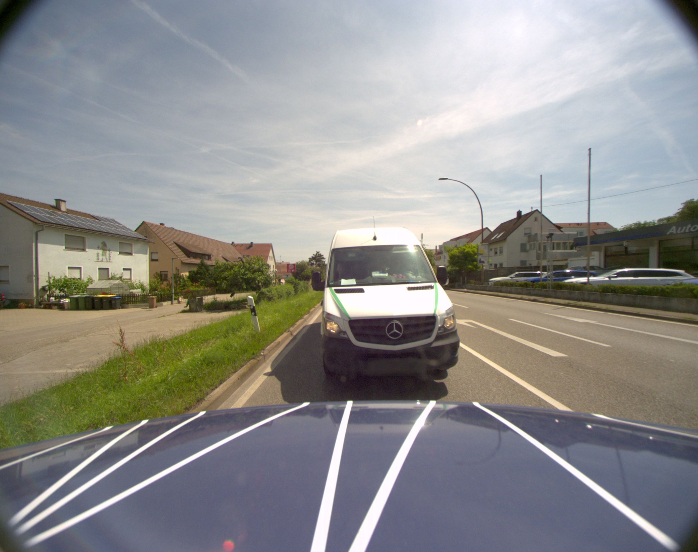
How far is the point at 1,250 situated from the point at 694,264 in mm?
58272

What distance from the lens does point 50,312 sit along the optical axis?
58.7ft

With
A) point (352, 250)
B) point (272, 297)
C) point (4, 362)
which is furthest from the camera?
point (272, 297)

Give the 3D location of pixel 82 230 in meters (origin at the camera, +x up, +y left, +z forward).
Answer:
(4.35, 24.12, 22.04)

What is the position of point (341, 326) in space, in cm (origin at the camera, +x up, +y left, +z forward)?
(-61, 12, 311)

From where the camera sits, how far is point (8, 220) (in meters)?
18.9

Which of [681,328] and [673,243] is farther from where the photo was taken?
[673,243]

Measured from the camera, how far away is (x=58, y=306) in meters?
18.6

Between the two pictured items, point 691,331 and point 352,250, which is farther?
point 691,331

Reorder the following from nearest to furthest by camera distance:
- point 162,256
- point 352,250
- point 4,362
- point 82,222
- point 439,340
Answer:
point 439,340 < point 352,250 < point 4,362 < point 82,222 < point 162,256

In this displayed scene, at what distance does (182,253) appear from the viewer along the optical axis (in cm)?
3667

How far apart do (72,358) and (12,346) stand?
15.6ft

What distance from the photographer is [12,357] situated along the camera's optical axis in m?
7.56

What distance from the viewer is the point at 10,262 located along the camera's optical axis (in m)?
19.0

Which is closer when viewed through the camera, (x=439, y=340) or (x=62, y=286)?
(x=439, y=340)

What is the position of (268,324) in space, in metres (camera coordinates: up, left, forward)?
(-1.41, 2.54, 7.57)

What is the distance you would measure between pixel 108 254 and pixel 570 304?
37.1 m

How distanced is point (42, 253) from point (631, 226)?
253 ft

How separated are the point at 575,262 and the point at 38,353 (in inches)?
1449

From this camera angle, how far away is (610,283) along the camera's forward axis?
40.6ft

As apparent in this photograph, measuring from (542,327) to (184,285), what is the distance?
111 feet

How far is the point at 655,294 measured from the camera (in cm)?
872

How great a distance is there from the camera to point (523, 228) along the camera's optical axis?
4015 centimetres
